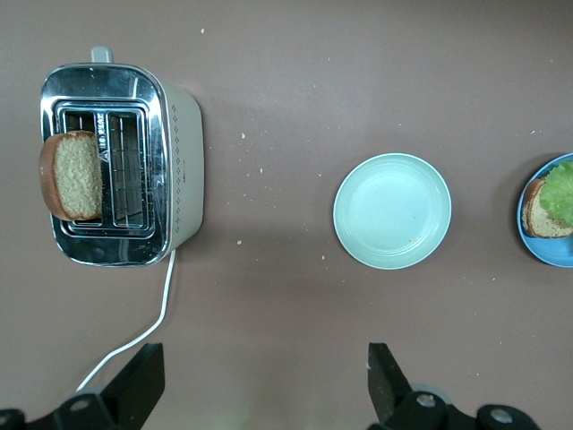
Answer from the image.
**For the toaster at (x=144, y=121) to be deleted by the crop, which half of the frame should be trimmed off, left or right?
[1] left [2] right**
[1]

**If this photo were cut into a left photo and a right photo, which one, left or right, would the bread slice at (x=70, y=169) mostly be missing from?
[1] left [2] right**
[2]

